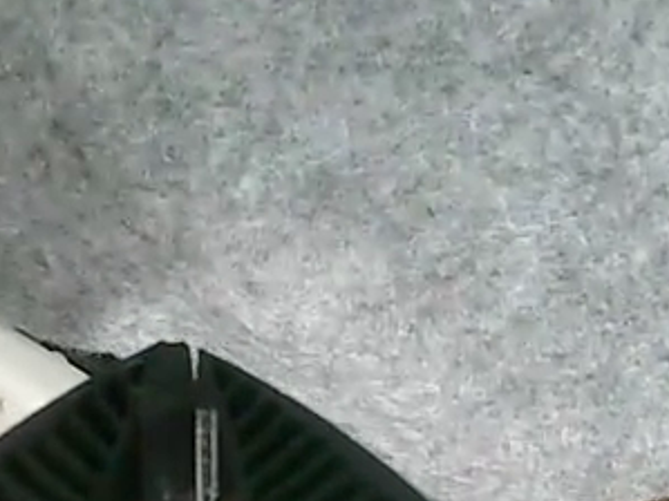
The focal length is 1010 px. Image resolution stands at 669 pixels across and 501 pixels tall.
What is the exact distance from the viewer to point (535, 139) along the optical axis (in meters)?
0.18

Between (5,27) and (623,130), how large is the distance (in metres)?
0.11

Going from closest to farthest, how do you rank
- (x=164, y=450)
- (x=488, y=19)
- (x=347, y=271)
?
(x=164, y=450)
(x=488, y=19)
(x=347, y=271)

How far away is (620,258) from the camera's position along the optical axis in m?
0.20

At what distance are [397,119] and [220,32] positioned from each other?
36mm

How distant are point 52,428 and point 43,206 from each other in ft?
0.32

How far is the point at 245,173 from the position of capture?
0.624ft

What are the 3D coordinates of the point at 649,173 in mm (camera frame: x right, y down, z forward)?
(57, -14, 188)

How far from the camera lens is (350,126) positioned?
184 mm

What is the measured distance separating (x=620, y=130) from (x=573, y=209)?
0.02 m

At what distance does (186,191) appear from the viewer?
193 mm

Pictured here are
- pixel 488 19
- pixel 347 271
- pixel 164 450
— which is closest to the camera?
pixel 164 450

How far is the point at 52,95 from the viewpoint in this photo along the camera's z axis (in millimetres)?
184

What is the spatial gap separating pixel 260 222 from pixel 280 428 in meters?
0.09

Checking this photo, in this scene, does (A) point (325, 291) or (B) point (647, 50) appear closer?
(B) point (647, 50)

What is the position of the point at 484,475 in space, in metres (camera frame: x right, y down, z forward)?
(0.032, 0.048, 0.224)

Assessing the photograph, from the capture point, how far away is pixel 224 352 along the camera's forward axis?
0.698 feet

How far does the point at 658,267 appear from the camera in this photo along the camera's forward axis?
0.650 ft

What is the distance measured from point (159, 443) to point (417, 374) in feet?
0.33

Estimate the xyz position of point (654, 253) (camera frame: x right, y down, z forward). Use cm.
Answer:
(6.0, 0.0, 19.7)

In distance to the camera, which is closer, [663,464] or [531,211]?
[531,211]

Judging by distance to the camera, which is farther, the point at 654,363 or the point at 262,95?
the point at 654,363

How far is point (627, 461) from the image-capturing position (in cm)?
22.1
